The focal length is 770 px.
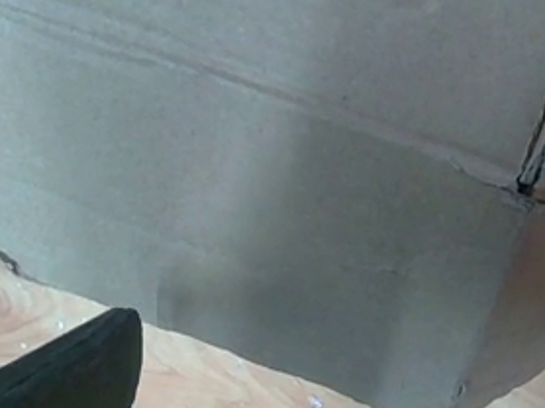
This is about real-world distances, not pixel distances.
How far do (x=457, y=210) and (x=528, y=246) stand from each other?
0.52 inches

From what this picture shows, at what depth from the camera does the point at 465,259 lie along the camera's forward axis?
12.4cm

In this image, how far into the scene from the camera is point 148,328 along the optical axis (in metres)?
0.224

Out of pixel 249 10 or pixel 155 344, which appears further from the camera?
pixel 155 344

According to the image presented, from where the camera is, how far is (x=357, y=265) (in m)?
0.131

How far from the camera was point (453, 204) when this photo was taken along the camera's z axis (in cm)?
12.2

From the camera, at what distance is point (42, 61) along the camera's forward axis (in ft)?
0.471

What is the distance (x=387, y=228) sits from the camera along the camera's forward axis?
12.7 centimetres

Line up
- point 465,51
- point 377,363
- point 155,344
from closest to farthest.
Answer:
point 465,51, point 377,363, point 155,344

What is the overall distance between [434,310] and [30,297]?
14.5 cm

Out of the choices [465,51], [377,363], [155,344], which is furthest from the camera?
[155,344]

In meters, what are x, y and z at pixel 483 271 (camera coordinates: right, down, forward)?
(0.035, 0.011, 0.124)

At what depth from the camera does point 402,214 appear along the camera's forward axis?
126mm

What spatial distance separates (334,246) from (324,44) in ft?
0.112

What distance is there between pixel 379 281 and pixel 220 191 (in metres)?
0.032

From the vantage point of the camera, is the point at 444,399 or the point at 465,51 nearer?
the point at 465,51

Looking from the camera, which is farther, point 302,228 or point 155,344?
point 155,344

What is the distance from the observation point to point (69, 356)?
0.403 feet

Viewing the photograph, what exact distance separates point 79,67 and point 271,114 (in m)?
0.037

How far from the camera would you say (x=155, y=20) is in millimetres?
133

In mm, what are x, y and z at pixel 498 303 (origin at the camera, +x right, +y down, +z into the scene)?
(39, 17, 127)

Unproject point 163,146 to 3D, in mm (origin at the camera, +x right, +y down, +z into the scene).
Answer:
(-19, -10, 139)

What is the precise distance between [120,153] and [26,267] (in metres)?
0.037
